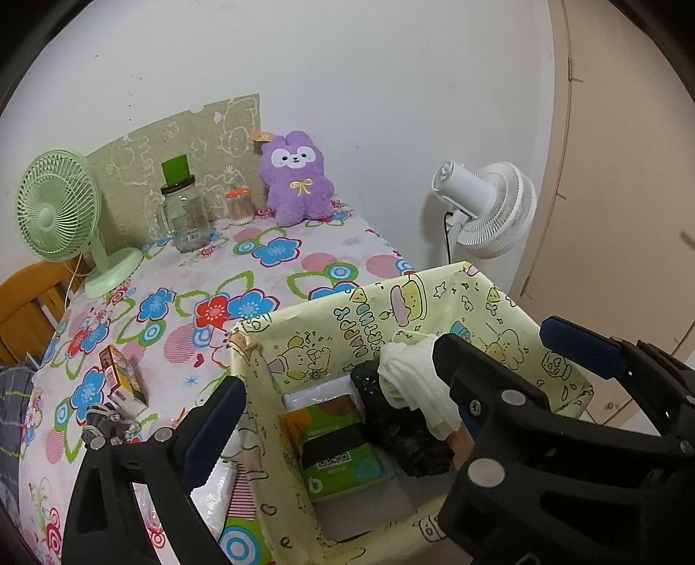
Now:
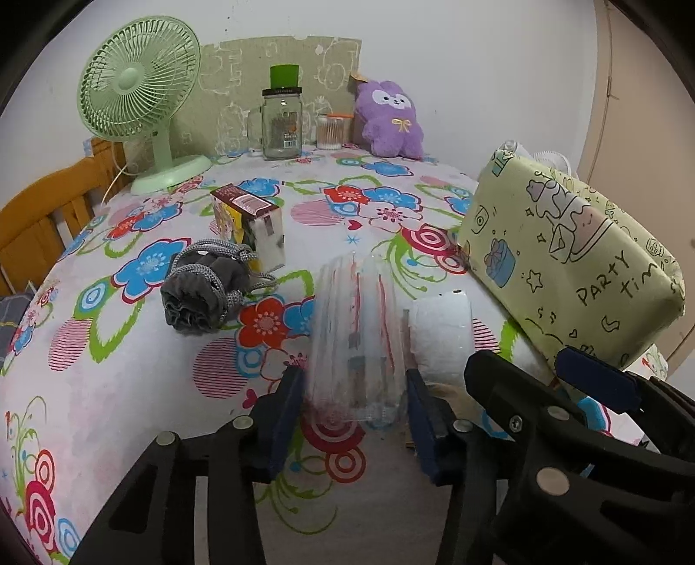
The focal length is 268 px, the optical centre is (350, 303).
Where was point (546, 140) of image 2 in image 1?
[502, 145]
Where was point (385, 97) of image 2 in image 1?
[284, 156]
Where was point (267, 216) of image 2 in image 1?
[117, 391]
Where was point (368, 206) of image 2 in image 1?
[220, 330]
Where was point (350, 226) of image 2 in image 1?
[195, 362]
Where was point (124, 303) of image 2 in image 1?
[77, 424]
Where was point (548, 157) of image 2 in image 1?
[495, 170]
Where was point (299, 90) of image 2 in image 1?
[192, 180]
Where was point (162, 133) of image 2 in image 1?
[94, 241]
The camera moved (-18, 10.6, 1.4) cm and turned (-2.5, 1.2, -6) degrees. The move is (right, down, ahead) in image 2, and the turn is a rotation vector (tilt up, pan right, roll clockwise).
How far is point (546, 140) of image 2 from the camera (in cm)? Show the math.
In image 1: (502, 145)
Lens distortion: too large to triangulate
Depth by eye ≈ 66.1 cm
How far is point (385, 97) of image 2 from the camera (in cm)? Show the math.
In image 1: (284, 156)
Lens distortion: too large to triangulate
Depth by eye ≈ 43.1 cm
